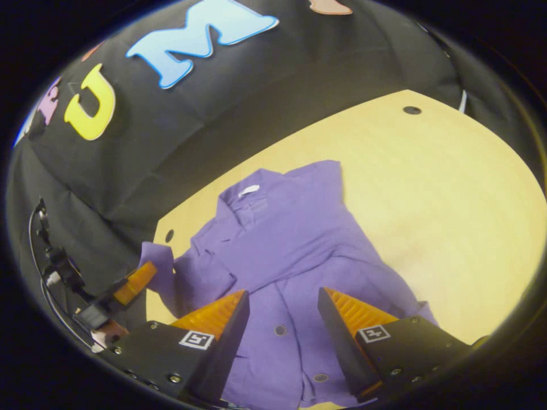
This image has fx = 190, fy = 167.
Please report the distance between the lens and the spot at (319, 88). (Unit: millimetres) 404mm
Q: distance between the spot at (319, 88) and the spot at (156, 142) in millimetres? 517mm
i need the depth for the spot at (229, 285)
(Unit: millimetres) 297mm
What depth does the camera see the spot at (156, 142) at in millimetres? 458mm
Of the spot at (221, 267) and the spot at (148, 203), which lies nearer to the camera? The spot at (221, 267)
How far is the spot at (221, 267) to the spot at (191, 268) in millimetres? 108mm
